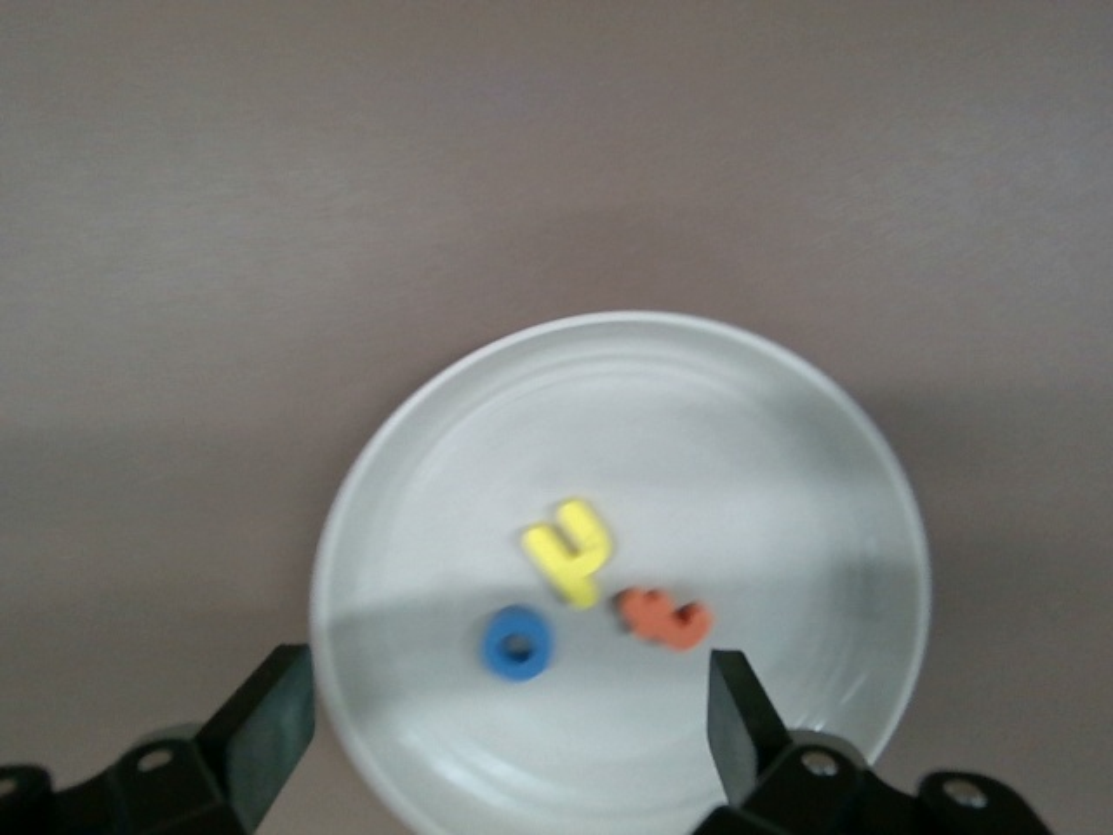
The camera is 9.1 inches above the table.
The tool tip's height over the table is 3.0 inches.
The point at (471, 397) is 0.6 inches above the table.
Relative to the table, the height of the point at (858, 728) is 0.8 inches.
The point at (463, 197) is 0.0 inches above the table.
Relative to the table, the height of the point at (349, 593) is 0.7 inches.
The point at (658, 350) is 0.6 inches above the table.
